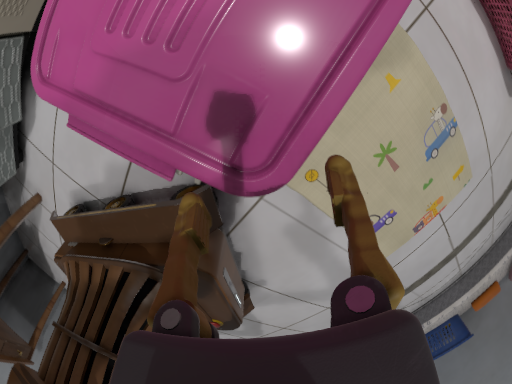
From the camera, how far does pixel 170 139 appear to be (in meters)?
0.124

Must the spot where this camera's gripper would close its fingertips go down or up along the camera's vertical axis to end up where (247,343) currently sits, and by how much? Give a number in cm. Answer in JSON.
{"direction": "down", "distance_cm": 3.6}

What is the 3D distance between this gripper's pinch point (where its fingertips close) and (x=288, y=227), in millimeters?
373

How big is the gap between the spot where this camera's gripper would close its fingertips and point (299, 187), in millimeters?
234

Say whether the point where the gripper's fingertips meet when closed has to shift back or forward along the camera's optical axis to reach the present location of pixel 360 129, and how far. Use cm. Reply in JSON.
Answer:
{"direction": "forward", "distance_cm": 15.9}

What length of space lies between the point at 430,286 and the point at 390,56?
3.956 ft

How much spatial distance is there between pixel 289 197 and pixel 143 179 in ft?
1.138

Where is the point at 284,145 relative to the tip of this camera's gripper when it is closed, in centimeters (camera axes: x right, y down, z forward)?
(1.3, -3.0, -1.2)

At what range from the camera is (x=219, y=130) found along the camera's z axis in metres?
0.121

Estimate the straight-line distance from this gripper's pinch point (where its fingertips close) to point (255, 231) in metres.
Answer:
0.378

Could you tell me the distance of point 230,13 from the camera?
8.0cm

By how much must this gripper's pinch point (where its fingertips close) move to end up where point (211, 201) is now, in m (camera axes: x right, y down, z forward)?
(-0.084, 0.017, 0.212)

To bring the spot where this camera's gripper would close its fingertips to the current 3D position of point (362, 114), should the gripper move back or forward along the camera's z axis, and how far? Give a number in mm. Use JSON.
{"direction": "forward", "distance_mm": 145}

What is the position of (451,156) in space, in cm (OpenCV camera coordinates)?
(45.1, -8.2, 30.0)

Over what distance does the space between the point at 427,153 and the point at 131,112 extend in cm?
48.2

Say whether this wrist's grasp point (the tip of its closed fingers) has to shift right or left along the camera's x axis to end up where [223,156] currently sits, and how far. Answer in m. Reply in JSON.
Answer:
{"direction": "left", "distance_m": 0.027}

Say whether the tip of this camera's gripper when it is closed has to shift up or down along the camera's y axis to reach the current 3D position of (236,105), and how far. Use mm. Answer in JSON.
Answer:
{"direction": "up", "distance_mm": 52}

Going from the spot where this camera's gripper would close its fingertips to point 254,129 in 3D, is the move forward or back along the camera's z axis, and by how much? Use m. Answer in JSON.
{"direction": "back", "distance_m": 0.018}

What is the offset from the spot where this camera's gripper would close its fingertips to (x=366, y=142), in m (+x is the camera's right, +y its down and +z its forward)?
(0.187, -0.086, 0.170)

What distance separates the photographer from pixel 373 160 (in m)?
0.322
